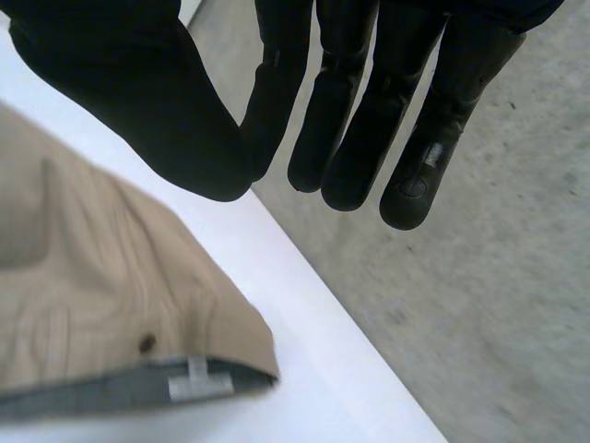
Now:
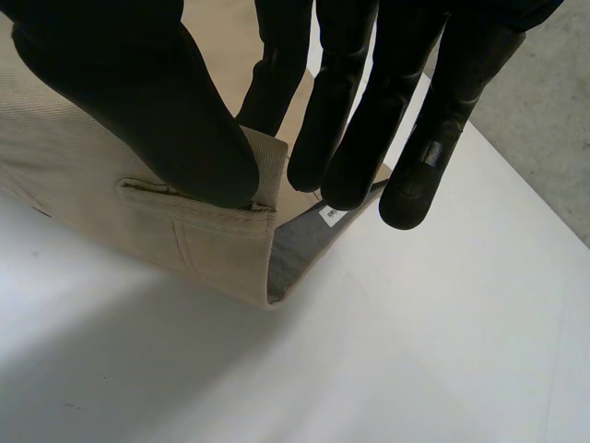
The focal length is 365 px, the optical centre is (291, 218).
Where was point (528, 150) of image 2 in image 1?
[445, 403]
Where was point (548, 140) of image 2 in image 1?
[464, 397]
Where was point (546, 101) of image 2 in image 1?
[457, 355]
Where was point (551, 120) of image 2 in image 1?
[464, 376]
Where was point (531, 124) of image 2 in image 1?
[445, 375]
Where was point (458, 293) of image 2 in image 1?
out of view
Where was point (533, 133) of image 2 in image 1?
[448, 385]
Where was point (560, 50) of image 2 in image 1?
[464, 308]
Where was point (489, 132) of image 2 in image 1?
[403, 374]
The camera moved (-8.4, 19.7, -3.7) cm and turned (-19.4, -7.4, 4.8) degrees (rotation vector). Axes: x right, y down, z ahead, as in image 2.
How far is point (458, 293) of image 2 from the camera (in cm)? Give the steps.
Match in image 1: out of view, so can't triangulate
Estimated depth ≈ 37.0 cm
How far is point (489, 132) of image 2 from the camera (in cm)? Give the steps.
Match in image 1: (403, 374)
Lens distortion: small
With the camera's turn undone = (403, 374) rotated by (19.4, 7.4, -4.8) degrees = (454, 235)
Shift in y = 235 - 132 = 103 px
Pixels from centre = 235 - 218 = 17 px
Depth = (focal length × move down - pixels from centre × move ahead) / shift = (365 × 19.7 - 17 × (-3.7)) / 103 = (7190.5 - (-62.9)) / 103 = 7253.4 / 103 = 70.4 cm
